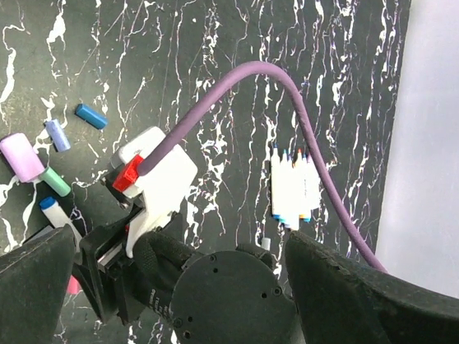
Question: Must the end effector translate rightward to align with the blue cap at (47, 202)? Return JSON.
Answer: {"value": false}

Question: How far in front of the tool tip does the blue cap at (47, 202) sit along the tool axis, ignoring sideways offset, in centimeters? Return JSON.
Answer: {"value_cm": 11.9}

